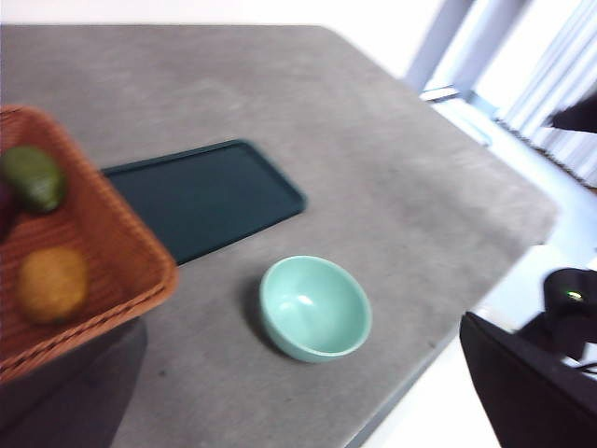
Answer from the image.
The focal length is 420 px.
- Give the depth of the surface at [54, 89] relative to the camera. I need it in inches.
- 23.9 in
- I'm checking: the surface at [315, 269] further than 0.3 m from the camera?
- yes
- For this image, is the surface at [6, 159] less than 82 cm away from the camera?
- yes
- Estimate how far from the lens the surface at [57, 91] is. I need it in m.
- 0.605 m
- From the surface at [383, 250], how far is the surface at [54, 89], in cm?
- 52.7 cm
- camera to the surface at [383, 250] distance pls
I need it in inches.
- 24.5 in
